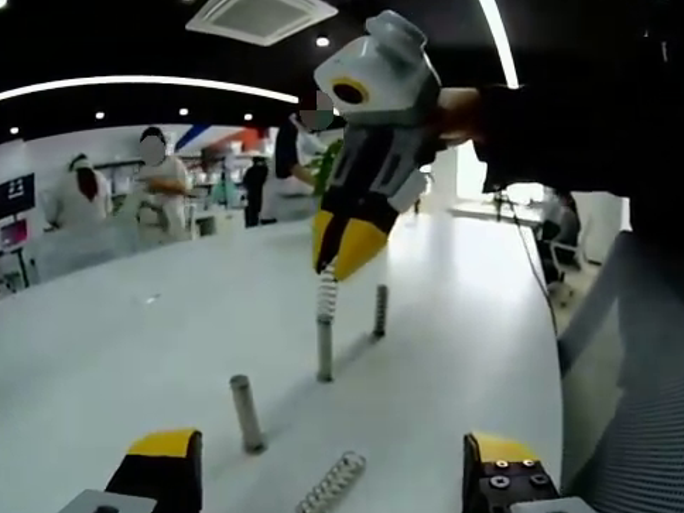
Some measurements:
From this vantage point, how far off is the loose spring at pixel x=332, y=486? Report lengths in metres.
0.135 m
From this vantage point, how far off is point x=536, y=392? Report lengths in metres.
0.208 m
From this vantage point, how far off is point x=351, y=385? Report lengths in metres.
0.240 m
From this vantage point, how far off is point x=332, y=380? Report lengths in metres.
0.246 m
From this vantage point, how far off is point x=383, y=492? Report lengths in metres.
0.131 m
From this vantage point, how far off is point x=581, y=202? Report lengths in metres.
3.225 m
